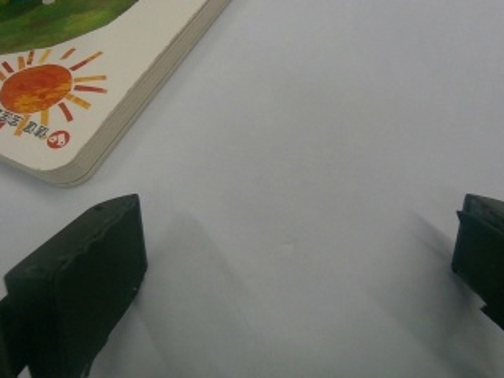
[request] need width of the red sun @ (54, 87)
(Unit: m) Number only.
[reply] 0.022
